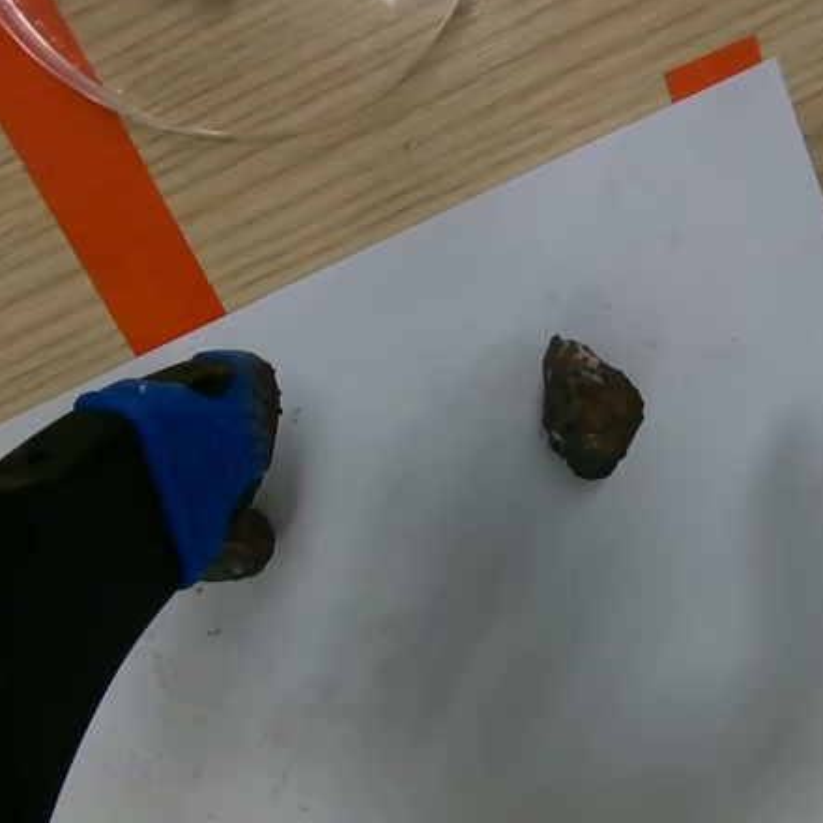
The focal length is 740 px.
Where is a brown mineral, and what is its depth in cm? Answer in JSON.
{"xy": [591, 406], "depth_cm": 13.4}
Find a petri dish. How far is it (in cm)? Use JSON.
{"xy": [412, 36], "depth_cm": 13.5}
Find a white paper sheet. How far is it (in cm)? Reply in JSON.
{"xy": [472, 672], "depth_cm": 16.5}
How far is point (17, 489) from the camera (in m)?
0.07
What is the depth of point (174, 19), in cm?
13.1
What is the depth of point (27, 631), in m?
0.07
